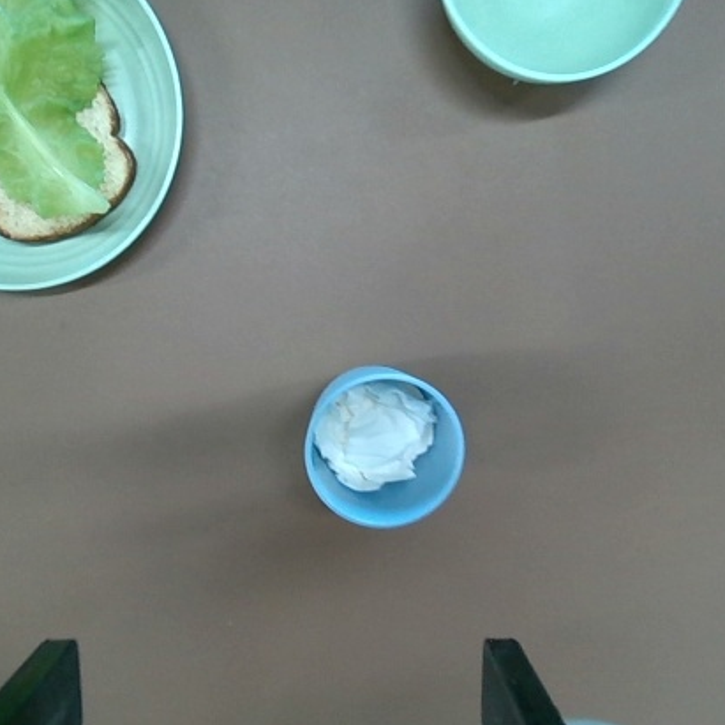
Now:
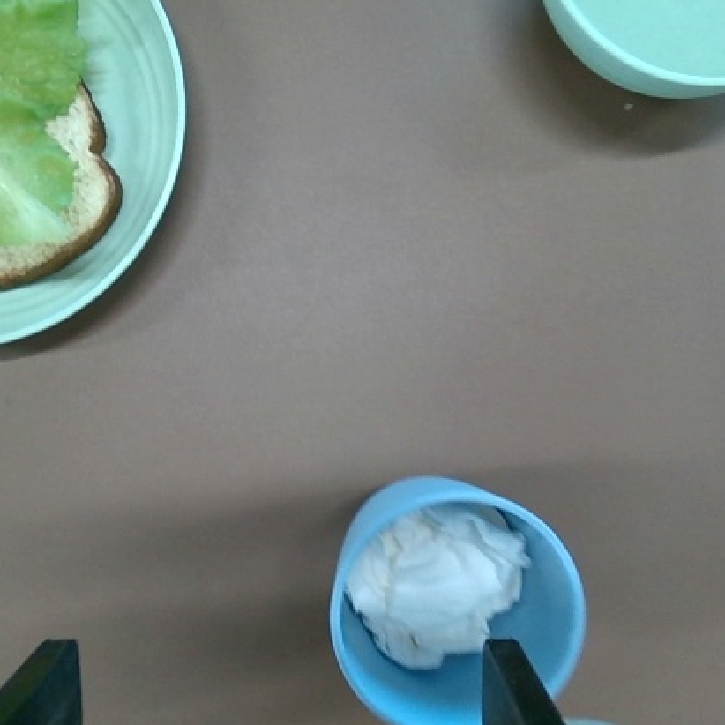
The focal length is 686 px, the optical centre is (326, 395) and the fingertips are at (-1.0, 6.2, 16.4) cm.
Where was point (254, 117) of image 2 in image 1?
[233, 100]
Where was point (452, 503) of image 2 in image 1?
[383, 381]
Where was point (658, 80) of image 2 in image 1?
[523, 76]
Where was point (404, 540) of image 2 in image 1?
[355, 410]
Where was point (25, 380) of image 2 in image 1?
[75, 309]
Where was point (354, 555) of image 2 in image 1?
[319, 419]
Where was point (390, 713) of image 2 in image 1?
[348, 514]
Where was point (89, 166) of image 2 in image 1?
[111, 147]
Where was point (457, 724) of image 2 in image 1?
[391, 519]
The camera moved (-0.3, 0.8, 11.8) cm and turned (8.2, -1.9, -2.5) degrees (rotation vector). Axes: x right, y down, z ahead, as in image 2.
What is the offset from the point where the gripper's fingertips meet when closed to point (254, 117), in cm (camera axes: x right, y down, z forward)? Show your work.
Match in image 1: (233, 100)
Lens distortion: small
With the camera's turn undone = (233, 100) rotated by (-8.2, 1.9, 2.5) degrees = (270, 208)
Disparity in y = 208 - 117 = 91 px
Pixels from centre = 208 - 395 = -187 px
Depth = (focal length * move down - pixels from centre * move ahead) / disparity = (686 * 0.8 - (-187) * 11.8) / 91 = (548.8 - (-2206.6)) / 91 = 2755.4 / 91 = 30.3 cm
Right of the camera = (x - centre x) * depth / focal length = (254 - 326) * 30.3 / 686 = -3.2 cm
Down from the camera = (y - centre y) * depth / focal length = (117 - 395) * 30.3 / 686 = -12.3 cm
From the fingertips = (right, down, depth) - fingertips = (-3.2, -12.3, 30.3) - (-1.0, 6.2, 16.4) = (-2.2, -18.5, 13.9) cm
If I closed now, would that point be between the fingertips? no
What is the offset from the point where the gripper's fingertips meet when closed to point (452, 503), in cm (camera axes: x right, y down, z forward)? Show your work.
Match in image 1: (383, 381)
Lens distortion: small
With the camera's turn undone = (383, 381) rotated by (-8.2, 1.9, 2.5) degrees = (405, 483)
Disparity in x = 405 - 452 = -47 px
Pixels from centre = 405 - 326 = 79 px
Depth = (focal length * move right - pixels from centre * move ahead) / disparity = (686 * (-0.3) - 79 * 11.8) / (-47) = (-205.8 - 932.2) / (-47) = -1138 / (-47) = 24.2 cm
Right of the camera = (x - centre x) * depth / focal length = (452 - 326) * 24.2 / 686 = 4.4 cm
Down from the camera = (y - centre y) * depth / focal length = (503 - 395) * 24.2 / 686 = 3.8 cm
From the fingertips = (right, down, depth) - fingertips = (4.4, 3.8, 24.2) - (-1.0, 6.2, 16.4) = (5.4, -2.4, 7.8) cm
If I closed now, would that point be between the fingertips? no
